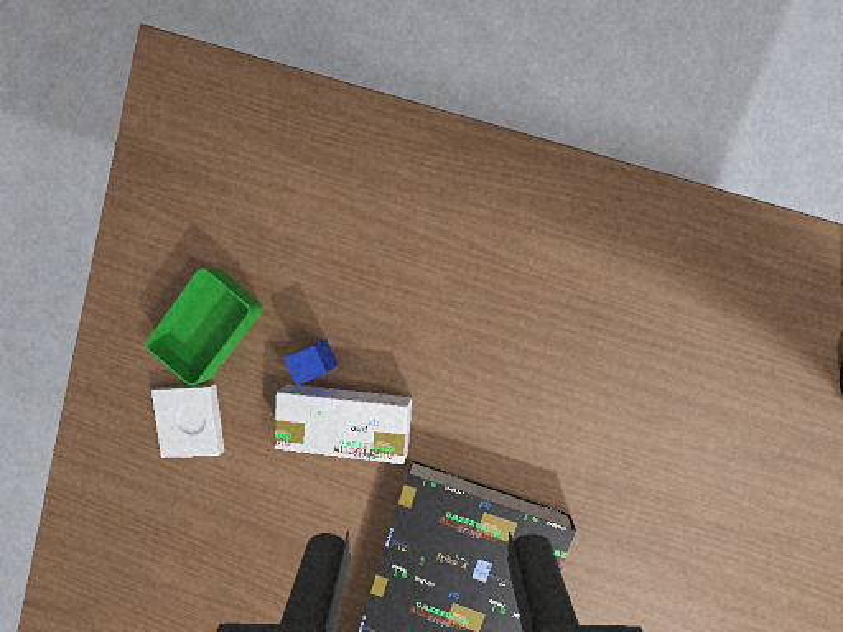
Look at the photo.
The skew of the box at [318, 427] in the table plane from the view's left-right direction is 4°.
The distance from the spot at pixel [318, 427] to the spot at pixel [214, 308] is 6 inches.
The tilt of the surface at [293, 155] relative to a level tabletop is 0°.
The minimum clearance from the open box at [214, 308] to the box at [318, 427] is 3 inches.
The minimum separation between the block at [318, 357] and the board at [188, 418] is 4 inches.
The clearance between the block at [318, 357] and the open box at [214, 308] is 2 inches.
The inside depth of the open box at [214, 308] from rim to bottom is 1 inch.
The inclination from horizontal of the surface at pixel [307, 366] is 0°.
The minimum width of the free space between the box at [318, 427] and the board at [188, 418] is 3 inches.
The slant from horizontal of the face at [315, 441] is 0°.
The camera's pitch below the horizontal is 81°.
